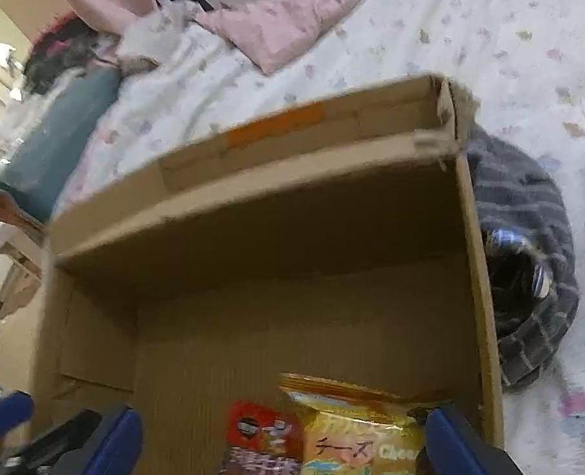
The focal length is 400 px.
Could you estimate how far pixel (398, 349) is from the camera? Tell me briefly.
22.9 cm from the camera.
how far between pixel (460, 328) and pixel (245, 388)
Tell me briefly.
15.0 cm
If I'm looking through this camera, how far away is the yellow cheese snack bag? Answer in a sentence. If it isn't there, say "not visible".
The yellow cheese snack bag sits about 15.5 cm away.
Point to an open cardboard box. If it isn't there, say "not visible".
(260, 234)
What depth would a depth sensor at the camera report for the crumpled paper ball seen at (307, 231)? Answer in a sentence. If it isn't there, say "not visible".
not visible
